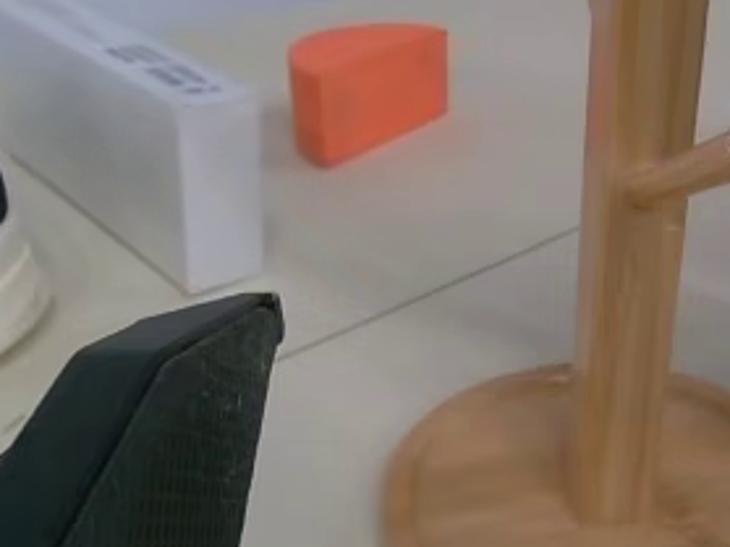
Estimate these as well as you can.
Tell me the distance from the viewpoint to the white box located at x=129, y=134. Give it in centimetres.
Maybe 40.4 centimetres.
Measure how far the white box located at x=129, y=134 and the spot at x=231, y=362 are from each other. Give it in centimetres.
Somewhere around 32.8 centimetres.
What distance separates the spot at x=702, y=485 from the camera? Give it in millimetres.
Approximately 273 millimetres.
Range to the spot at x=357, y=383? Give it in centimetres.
34.3 centimetres or so.
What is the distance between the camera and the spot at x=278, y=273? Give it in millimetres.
It's about 410 millimetres away.
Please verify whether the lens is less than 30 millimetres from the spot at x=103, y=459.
nope
